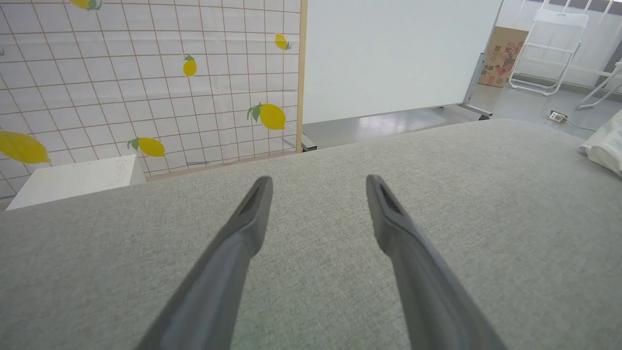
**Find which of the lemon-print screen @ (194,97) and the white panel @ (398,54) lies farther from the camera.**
The white panel.

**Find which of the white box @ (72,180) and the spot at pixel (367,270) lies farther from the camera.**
The white box @ (72,180).

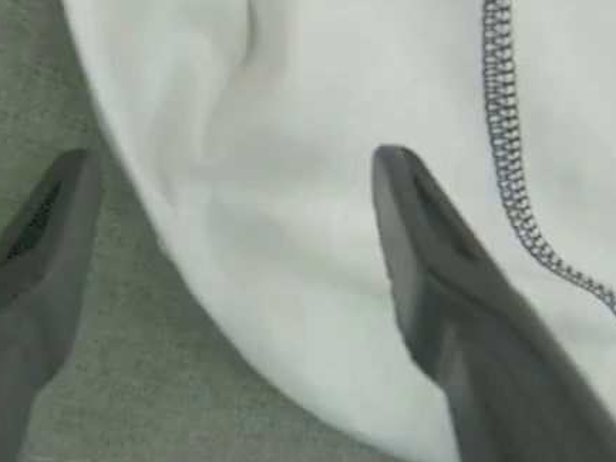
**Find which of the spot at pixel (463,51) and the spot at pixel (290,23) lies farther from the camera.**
The spot at pixel (463,51).

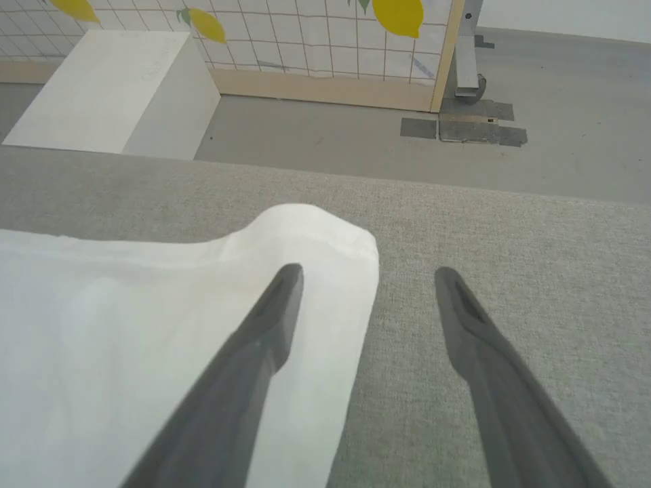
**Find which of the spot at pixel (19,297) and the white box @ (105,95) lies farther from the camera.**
The white box @ (105,95).

